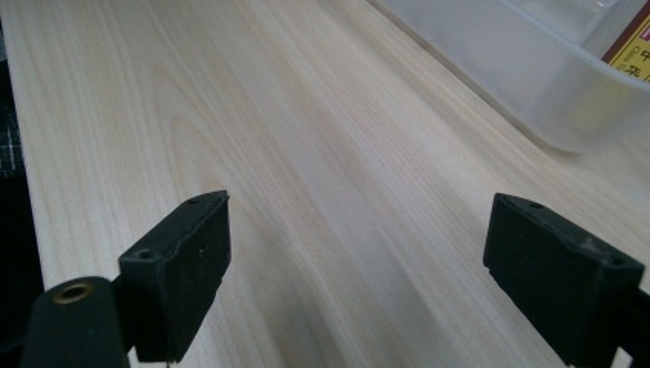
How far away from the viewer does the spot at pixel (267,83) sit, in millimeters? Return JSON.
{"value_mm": 182}
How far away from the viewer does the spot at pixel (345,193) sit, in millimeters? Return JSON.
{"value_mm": 148}
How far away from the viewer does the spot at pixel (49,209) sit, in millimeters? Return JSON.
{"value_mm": 140}
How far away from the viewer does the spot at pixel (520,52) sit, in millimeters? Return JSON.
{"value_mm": 143}
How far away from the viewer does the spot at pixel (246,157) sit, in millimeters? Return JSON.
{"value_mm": 157}
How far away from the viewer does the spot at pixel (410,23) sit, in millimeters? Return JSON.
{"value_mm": 197}
